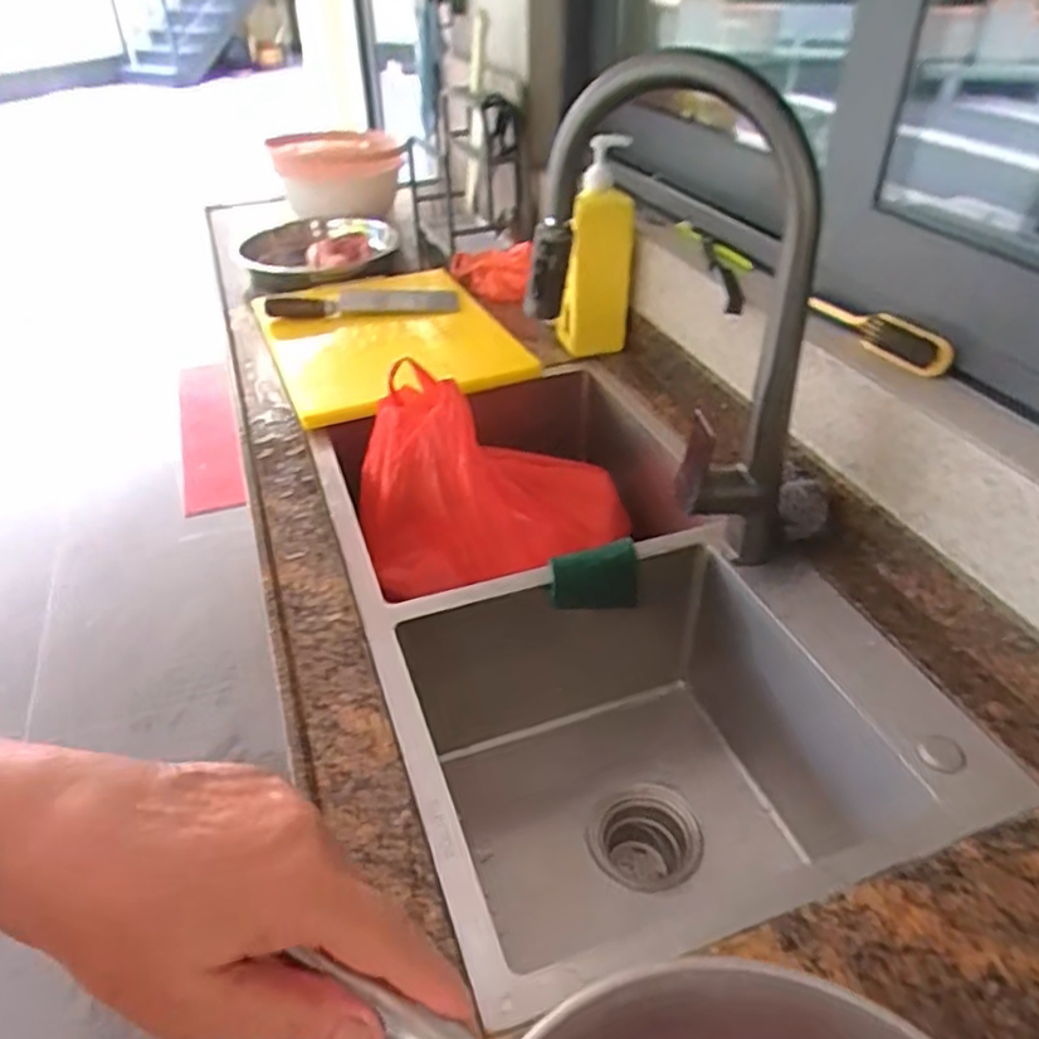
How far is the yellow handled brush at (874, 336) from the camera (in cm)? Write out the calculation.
Opposite edges: (809, 300), (952, 366)
Real size across the view ≈ 17.4 cm
Size in the image = √((952 − 809)² + (366 − 300)²) = 157 px
Focal length ≈ 790 px
Depth = focal length × real size ÷ size in the image = 790 × 17.4 ÷ 157 = 87.6 cm
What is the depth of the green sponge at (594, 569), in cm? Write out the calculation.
Opposite edges: (551, 574), (638, 574)
Real size across the view ≈ 9.3 cm
Size in the image = 638 − 551 = 87 px
Depth = focal length × real size ÷ size in the image = 790 × 9.3 ÷ 87 = 84.4 cm
